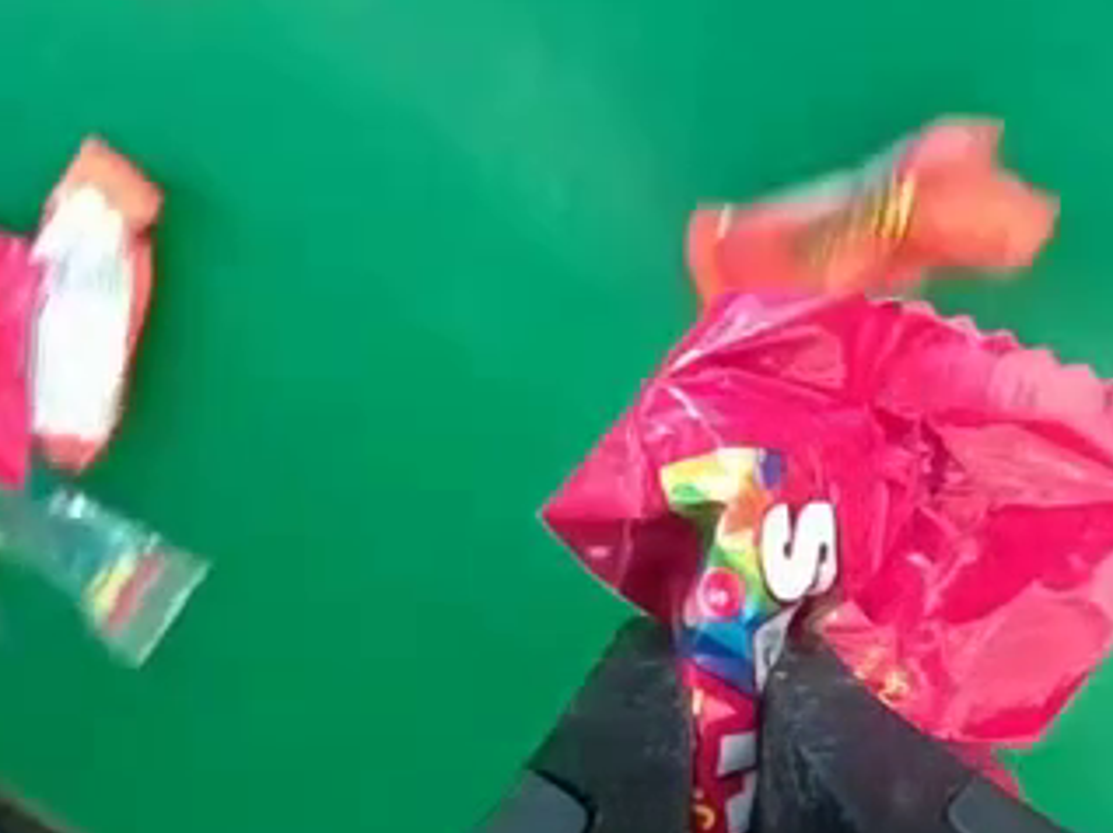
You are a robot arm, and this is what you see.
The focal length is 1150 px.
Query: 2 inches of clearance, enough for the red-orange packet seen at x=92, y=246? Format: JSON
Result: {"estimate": true}
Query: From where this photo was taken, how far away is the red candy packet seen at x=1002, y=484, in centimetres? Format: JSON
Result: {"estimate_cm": 11.7}
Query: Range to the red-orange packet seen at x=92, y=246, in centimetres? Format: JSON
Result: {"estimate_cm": 29.3}
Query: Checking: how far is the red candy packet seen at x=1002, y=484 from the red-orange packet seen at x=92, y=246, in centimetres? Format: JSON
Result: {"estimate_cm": 25.9}
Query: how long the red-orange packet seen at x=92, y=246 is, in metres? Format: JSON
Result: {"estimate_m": 0.089}
